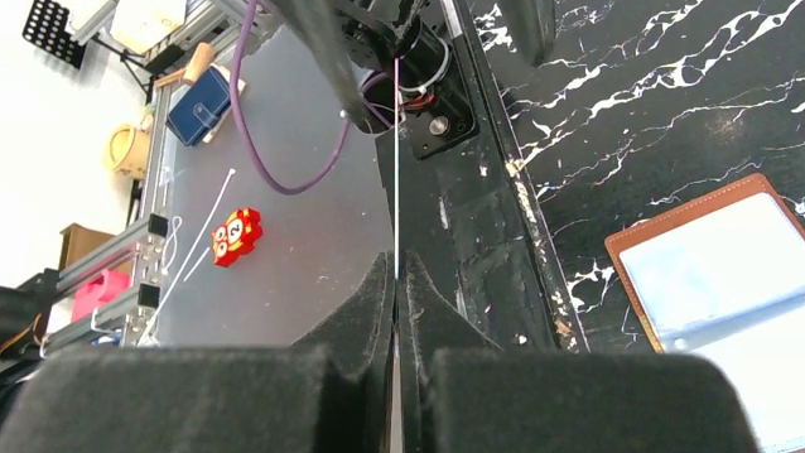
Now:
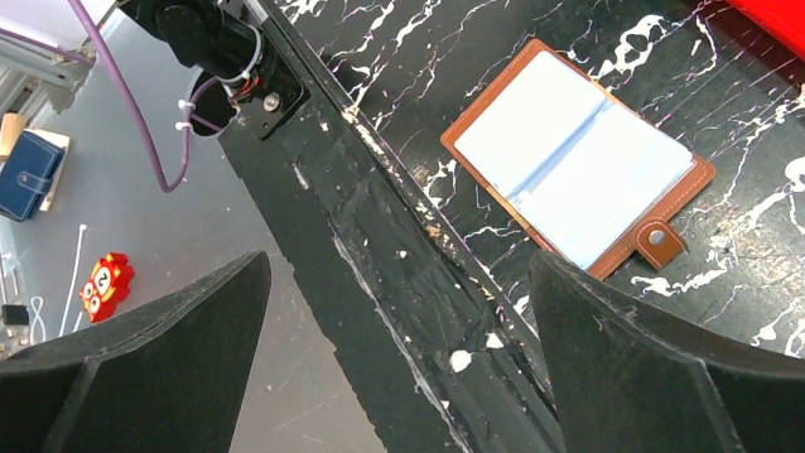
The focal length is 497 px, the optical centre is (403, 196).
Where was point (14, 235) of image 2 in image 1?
[177, 152]
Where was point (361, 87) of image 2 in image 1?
[535, 147]
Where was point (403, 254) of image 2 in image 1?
[522, 339]
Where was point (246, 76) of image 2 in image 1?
[422, 90]
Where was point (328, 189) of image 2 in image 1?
[467, 238]
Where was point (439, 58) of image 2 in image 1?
[633, 149]
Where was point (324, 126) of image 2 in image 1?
[483, 171]
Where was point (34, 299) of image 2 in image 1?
[176, 218]
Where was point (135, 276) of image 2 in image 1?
[261, 238]
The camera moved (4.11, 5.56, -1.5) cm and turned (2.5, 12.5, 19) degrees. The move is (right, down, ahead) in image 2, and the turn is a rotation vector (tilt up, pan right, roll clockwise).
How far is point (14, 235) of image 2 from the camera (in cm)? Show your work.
Match in image 1: (177, 152)
Lens distortion: small
With the camera's turn undone = (177, 152) rotated by (-2.5, -12.5, -19) degrees = (32, 275)
Shift in y = 275 - 235 = 40 px
Pixels from centre = 275 - 196 = 79 px
Depth = (focal length · move down - pixels from centre · move ahead) / shift = (497 · 5.56 - 79 · (-1.5)) / 40 = (2763.32 - (-118.5)) / 40 = 2881.82 / 40 = 72.0 cm
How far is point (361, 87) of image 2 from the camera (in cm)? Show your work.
Match in image 1: (535, 147)
Lens distortion: small
With the camera's turn undone = (535, 147) rotated by (-2.5, -12.5, -19) degrees = (407, 148)
Shift in y = 148 - 87 = 61 px
Pixels from centre = 148 - 196 = -48 px
Depth = (focal length · move down - pixels from centre · move ahead) / shift = (497 · 5.56 - (-48) · (-1.5)) / 61 = (2763.32 - 72) / 61 = 2691.32 / 61 = 44.1 cm
